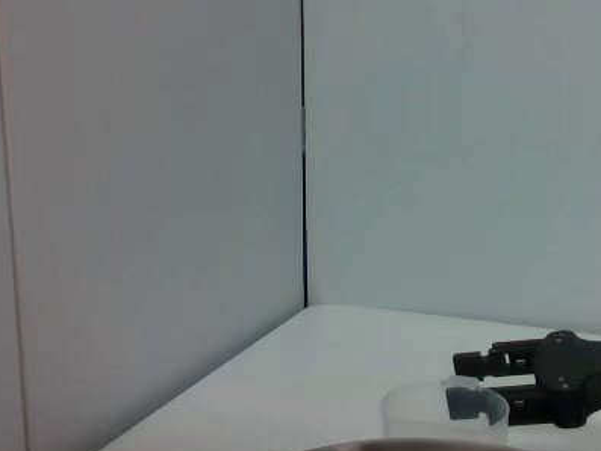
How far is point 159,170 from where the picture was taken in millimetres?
685

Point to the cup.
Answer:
(435, 410)

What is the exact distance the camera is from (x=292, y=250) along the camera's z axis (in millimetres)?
902

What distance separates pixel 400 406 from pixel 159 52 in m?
0.309

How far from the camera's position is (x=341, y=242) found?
0.912 metres

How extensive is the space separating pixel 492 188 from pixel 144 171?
336 millimetres

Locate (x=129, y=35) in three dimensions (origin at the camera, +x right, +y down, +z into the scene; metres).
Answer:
(-0.117, -0.130, 0.637)

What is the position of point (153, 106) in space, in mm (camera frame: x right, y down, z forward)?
(-106, -86, 669)

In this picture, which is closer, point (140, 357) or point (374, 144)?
point (140, 357)

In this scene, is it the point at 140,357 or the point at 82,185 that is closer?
the point at 82,185

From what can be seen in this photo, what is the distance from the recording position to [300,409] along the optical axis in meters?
0.690

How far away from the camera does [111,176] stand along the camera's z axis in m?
0.634

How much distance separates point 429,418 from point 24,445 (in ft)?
0.825

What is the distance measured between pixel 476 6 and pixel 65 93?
1.282ft

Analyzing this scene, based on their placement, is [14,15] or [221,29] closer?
[14,15]

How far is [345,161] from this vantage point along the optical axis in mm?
889

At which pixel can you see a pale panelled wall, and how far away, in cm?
[473,70], 82.2 cm

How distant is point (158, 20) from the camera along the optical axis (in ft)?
2.180

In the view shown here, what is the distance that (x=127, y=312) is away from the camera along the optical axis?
669 millimetres
